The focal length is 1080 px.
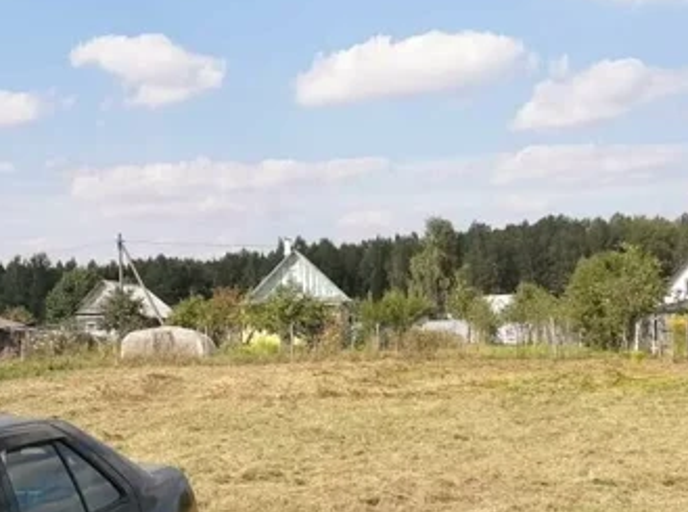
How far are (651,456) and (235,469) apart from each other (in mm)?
5208

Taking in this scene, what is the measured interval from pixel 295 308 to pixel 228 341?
579 centimetres

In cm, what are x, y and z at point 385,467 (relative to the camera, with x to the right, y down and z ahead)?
(52, 263, 1331)

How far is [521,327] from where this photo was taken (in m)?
61.2

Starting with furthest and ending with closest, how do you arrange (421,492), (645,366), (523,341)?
(523,341) → (645,366) → (421,492)

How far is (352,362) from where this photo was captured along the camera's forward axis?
36.5 metres

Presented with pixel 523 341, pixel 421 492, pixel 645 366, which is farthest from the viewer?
pixel 523 341

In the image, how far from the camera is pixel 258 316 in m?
49.4

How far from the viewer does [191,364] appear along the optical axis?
3489cm

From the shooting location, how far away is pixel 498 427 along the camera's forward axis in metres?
17.4

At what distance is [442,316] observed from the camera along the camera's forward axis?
262 feet

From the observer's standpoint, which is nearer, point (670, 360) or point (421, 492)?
point (421, 492)

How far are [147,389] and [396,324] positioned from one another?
2193cm

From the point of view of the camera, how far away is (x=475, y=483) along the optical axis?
11.8 meters

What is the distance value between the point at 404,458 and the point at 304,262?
209ft

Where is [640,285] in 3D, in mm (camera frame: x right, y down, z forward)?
(14177, 1509, 52940)

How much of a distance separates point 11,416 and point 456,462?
894 centimetres

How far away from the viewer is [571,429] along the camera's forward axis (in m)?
16.8

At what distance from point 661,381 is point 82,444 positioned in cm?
2456

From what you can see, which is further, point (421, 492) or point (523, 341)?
point (523, 341)

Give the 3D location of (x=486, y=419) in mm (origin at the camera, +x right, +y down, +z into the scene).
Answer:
(2474, 2870, 18898)

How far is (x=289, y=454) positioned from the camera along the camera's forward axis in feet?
47.8

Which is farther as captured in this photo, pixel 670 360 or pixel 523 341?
pixel 523 341
